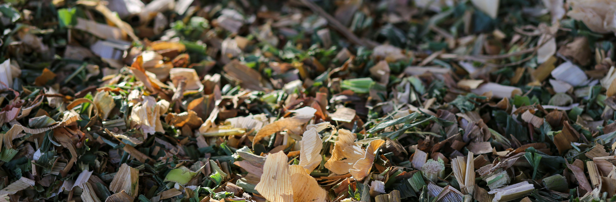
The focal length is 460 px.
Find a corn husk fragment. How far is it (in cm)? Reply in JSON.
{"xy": [287, 124], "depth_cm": 36.5}
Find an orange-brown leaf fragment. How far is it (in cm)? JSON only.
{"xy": [341, 154], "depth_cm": 33.3}
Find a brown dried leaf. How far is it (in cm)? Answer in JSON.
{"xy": [310, 150], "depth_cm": 32.2}
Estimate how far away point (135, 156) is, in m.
0.347
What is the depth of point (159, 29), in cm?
51.2
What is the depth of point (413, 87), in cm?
41.6
